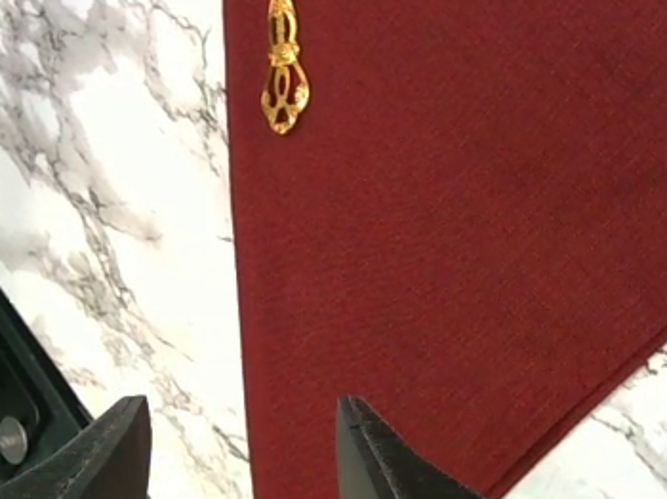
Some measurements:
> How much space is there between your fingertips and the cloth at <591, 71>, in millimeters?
182 mm
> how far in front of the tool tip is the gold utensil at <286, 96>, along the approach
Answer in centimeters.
20.0 cm
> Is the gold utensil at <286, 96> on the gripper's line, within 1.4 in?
nope
